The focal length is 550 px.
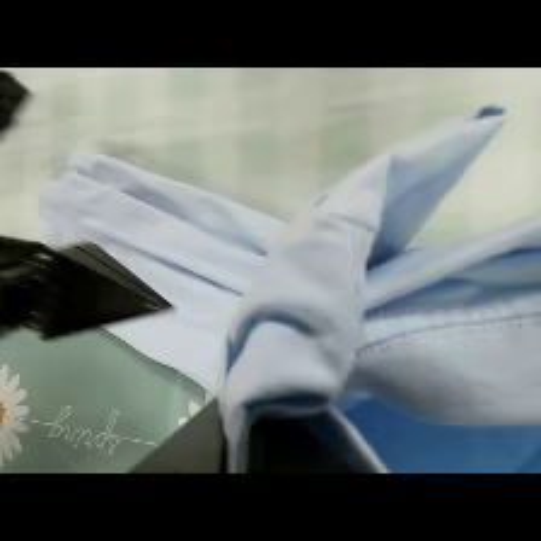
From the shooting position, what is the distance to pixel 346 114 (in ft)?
1.464

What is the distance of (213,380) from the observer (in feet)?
1.580

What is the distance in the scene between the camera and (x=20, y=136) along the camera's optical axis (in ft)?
2.046

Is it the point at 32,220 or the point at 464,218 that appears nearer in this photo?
the point at 464,218

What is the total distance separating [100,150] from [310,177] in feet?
0.766

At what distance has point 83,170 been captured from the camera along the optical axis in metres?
0.567

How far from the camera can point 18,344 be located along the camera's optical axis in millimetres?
606

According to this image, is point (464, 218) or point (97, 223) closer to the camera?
point (464, 218)

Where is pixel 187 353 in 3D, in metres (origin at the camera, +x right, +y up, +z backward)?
(-0.042, -0.047, -0.497)

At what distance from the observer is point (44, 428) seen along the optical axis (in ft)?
1.905

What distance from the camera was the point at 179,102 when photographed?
1.719ft

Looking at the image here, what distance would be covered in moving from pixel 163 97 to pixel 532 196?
1.102 feet

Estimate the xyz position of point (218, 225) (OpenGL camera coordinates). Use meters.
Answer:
(-0.014, 0.067, -0.489)

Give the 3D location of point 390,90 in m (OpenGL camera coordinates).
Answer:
(0.120, 0.164, -0.430)

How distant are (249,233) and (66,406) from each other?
0.268 meters

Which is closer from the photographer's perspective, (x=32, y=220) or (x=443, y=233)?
(x=443, y=233)

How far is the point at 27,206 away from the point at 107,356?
0.202m

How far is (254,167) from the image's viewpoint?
1.592 feet

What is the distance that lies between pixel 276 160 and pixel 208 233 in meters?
0.086

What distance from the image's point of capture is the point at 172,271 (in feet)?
1.646

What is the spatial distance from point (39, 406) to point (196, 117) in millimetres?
339
